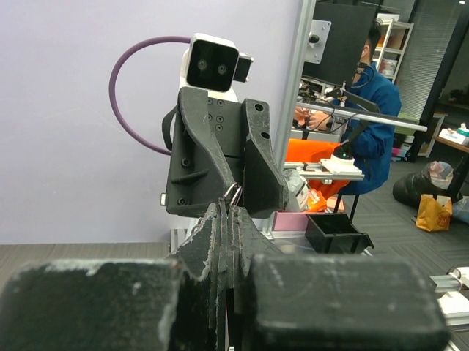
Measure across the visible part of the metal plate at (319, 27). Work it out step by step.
Physical size ≈ 11.4 cm
Edge pixels: (314, 63), (322, 21)
Apparent size = √((322 − 314)² + (63 − 21)²) = 43 px
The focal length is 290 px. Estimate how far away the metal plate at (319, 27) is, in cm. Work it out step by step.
Distance from the camera = focal length × physical size ÷ apparent size = 290 × 11.4 ÷ 43 = 76.9 cm
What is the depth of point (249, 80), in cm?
71.9
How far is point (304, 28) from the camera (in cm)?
67.5
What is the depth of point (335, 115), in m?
0.886
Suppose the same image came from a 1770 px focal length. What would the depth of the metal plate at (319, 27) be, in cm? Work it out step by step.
Distance from the camera = focal length × physical size ÷ apparent size = 1770 × 11.4 ÷ 43 = 469.3 cm
